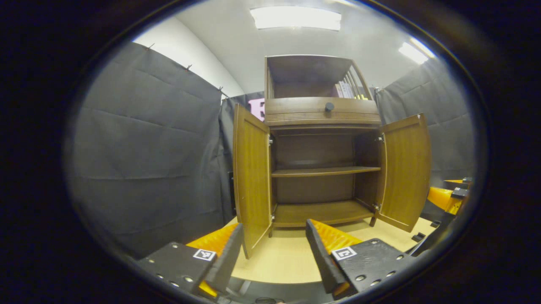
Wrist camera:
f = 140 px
distance from the dark round knob located at (329, 107) to the surface at (338, 136) is roughly 36 centimetres
distance from the shoe cabinet located at (321, 126) to the surface at (279, 128) is roughly 16 centimetres
distance from the surface at (281, 145) to the surface at (289, 127) is roughly 27 centimetres
distance from the surface at (354, 112) to the surface at (298, 150) is roughly 40 centimetres
